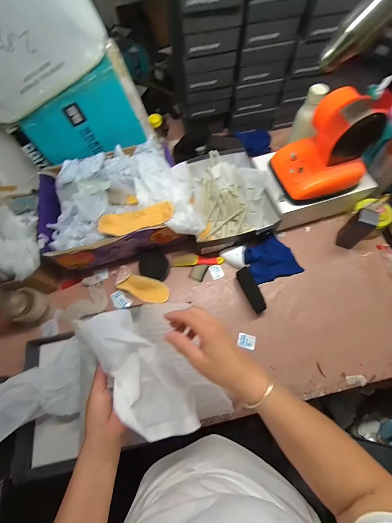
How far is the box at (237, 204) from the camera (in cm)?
73.6
